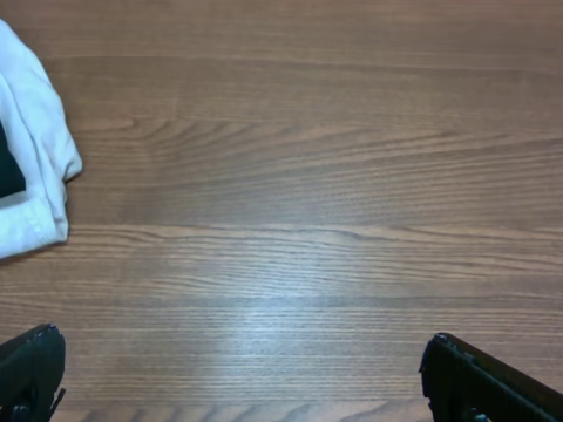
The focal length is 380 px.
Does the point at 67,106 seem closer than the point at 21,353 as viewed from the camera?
No

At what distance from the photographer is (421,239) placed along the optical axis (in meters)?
0.41

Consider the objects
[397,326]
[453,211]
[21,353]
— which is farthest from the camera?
[453,211]

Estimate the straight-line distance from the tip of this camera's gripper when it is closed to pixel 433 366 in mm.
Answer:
46

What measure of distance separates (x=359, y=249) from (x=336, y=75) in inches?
8.62

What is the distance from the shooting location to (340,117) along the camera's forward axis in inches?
17.69

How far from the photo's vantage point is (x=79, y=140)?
1.249 feet

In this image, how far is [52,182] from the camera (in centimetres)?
32.2

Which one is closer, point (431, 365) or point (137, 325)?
point (431, 365)

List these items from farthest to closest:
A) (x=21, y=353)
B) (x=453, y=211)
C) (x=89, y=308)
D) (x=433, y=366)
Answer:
(x=453, y=211)
(x=89, y=308)
(x=433, y=366)
(x=21, y=353)

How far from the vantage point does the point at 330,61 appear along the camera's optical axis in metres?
0.48

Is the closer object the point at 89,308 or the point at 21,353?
the point at 21,353

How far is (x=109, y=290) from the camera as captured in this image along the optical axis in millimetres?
333

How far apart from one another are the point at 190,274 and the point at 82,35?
0.32 m

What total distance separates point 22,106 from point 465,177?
46.3 cm

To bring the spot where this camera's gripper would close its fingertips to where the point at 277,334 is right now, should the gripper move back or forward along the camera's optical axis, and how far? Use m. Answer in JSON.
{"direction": "forward", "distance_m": 0.251}

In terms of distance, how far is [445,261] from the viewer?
40.3cm

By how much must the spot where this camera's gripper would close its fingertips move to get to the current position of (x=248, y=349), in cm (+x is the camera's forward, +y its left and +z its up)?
(24.2, 2.0, -9.0)

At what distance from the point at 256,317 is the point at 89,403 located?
0.16 metres

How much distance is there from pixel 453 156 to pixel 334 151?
141 millimetres

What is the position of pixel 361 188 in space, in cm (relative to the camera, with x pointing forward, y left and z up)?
(41.9, -8.5, 2.5)

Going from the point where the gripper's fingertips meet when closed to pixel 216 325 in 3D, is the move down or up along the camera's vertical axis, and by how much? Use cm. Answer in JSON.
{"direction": "down", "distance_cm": 6.9}

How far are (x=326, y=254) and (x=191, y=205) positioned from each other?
0.14 meters

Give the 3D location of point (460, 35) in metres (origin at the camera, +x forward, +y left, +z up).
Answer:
(0.534, -0.240, 0.236)

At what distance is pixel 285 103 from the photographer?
44.3cm

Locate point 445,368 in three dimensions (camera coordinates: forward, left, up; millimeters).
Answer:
(89, -37, -36)

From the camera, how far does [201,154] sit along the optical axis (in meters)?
0.40
